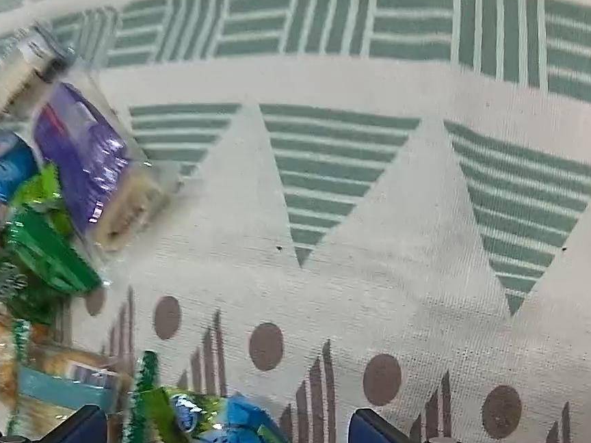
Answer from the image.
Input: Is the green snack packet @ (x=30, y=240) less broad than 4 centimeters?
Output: yes
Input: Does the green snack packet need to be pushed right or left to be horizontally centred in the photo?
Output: right
